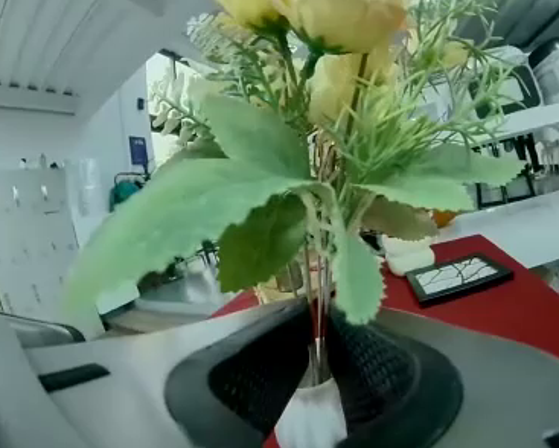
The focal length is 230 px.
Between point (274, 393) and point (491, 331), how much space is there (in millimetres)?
255

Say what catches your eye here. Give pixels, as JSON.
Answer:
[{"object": "white vase", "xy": [309, 433]}]

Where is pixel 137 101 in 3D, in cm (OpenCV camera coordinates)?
(-233.9, -184.7, 317.8)

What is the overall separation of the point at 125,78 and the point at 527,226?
344.9 centimetres

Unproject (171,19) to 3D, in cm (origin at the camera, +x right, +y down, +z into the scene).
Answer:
(-98.4, -162.7, 142.6)

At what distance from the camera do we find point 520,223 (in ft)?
1.883

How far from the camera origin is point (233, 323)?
90mm

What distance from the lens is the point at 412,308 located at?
0.959 feet

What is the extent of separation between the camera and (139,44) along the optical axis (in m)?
1.661

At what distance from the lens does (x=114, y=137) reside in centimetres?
286.1

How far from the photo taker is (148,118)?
340.4 cm

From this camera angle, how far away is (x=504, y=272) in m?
0.244

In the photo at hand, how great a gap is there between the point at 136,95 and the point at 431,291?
14.306 feet

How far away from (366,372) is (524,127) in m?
0.695

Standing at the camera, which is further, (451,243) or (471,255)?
(451,243)

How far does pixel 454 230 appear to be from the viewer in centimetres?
71.7

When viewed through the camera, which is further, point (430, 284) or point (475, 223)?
point (475, 223)

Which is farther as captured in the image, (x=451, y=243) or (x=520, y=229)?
(x=520, y=229)
